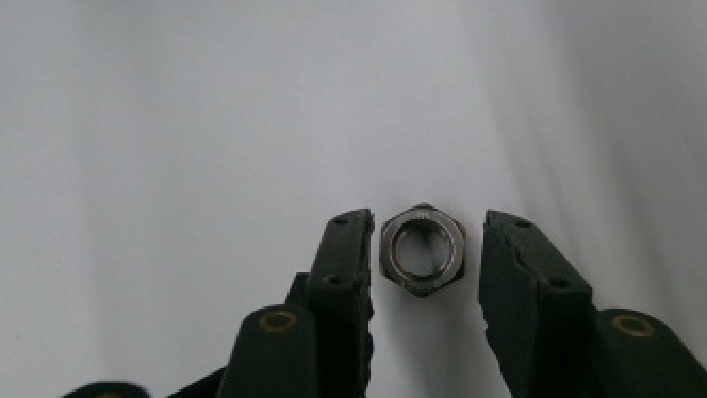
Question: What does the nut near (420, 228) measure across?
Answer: approx. 1.7 cm

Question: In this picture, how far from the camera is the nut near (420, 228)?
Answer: approx. 12.4 cm

